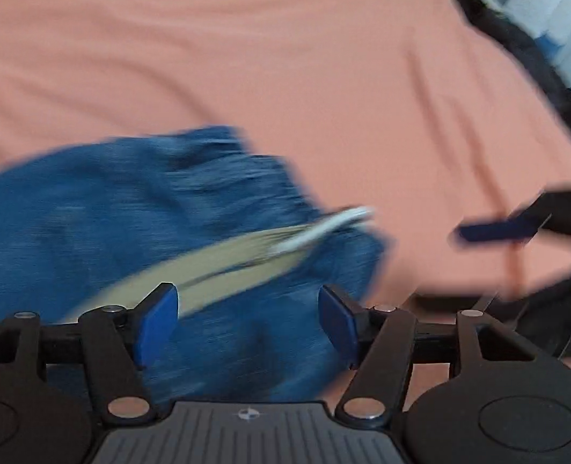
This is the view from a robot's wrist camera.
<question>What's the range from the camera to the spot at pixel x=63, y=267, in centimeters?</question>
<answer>approximately 18.8 centimeters</answer>
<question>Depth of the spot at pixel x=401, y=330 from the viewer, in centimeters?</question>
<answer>approximately 9.1 centimeters</answer>
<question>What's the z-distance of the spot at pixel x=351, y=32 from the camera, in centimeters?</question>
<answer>approximately 51.2 centimeters</answer>
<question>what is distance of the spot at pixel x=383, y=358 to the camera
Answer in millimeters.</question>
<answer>approximately 79 millimeters</answer>
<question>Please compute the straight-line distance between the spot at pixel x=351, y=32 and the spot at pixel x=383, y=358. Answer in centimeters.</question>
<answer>approximately 53.7 centimeters</answer>
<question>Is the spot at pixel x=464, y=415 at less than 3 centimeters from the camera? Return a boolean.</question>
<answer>false</answer>
